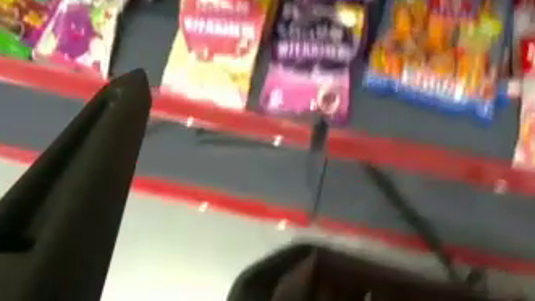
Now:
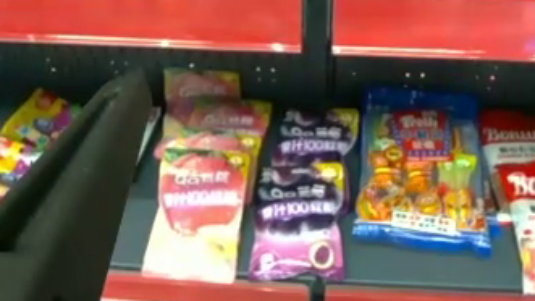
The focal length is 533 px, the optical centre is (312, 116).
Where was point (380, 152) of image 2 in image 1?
[405, 4]
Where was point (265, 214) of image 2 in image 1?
[281, 51]
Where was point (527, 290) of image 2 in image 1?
[517, 160]
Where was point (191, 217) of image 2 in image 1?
[209, 45]
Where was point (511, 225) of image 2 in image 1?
[519, 97]
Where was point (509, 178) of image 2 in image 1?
[530, 49]
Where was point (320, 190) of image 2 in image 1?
[338, 34]
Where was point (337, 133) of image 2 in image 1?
out of view
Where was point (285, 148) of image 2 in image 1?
out of view
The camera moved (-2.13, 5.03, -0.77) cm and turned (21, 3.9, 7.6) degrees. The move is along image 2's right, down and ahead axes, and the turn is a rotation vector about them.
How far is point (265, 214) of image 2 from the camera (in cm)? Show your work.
Same point in image 1: (281, 51)
Lens distortion: small
With the camera's turn undone = (281, 51) rotated by (-21, -3.9, -7.6) degrees = (248, 257)
Disparity in y = 257 - 214 = 43 px
Pixels from centre = 257 - 116 = 141 px
Depth = (focal length * move down - pixels from centre * move ahead) / disparity = (533 * 5.03 - 141 * (-0.77)) / 43 = (2680.99 - (-108.57)) / 43 = 2789.56 / 43 = 64.9 cm
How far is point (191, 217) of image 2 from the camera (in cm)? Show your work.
Same point in image 1: (209, 45)
Lens distortion: small
With the camera's turn undone = (209, 45) rotated by (-21, -3.9, -7.6) degrees = (172, 261)
Disparity in y = 261 - 217 = 44 px
Pixels from centre = 261 - 116 = 145 px
Depth = (focal length * move down - pixels from centre * move ahead) / disparity = (533 * 5.03 - 145 * (-0.77)) / 44 = (2680.99 - (-111.65)) / 44 = 2792.64 / 44 = 63.5 cm
